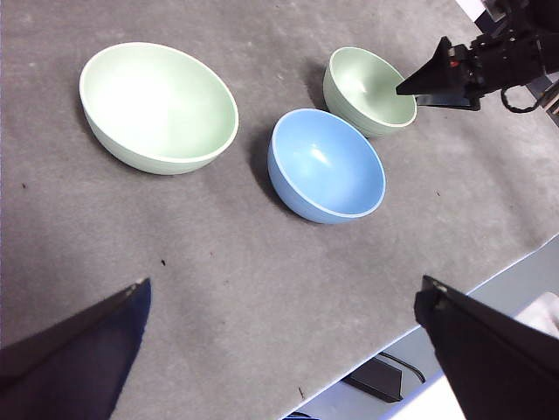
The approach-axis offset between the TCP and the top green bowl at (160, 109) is 12 inches.
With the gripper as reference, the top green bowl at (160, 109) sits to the left.
